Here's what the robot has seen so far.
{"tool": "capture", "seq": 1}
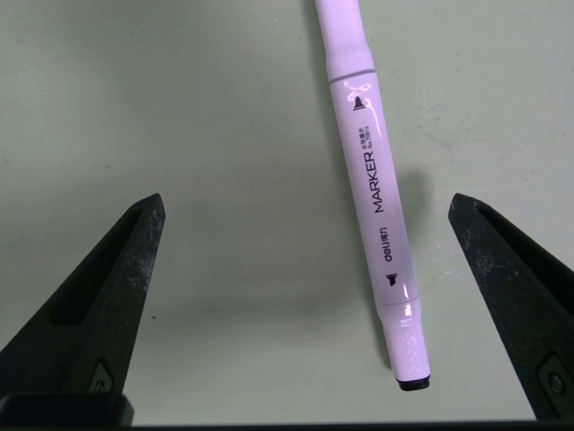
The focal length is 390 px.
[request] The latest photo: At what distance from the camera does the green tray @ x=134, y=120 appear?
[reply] Seen from the camera, the green tray @ x=134, y=120 lies at a depth of 15.0 cm.
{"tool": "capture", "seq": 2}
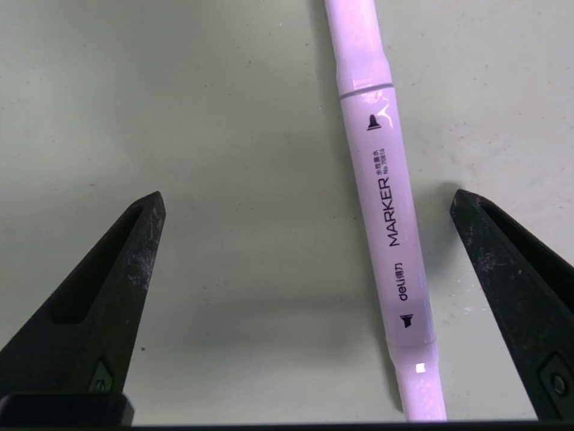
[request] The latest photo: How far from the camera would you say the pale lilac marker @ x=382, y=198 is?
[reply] The distance between the lens and the pale lilac marker @ x=382, y=198 is 11.6 cm.
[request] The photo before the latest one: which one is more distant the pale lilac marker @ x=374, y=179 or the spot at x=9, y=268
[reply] Given the pale lilac marker @ x=374, y=179 and the spot at x=9, y=268, the farther one from the lens is the spot at x=9, y=268.
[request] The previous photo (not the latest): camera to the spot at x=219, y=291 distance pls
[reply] The spot at x=219, y=291 appears at a camera distance of 15.8 cm.
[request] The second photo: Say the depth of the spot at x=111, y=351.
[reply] Seen from the camera, the spot at x=111, y=351 lies at a depth of 7.9 cm.
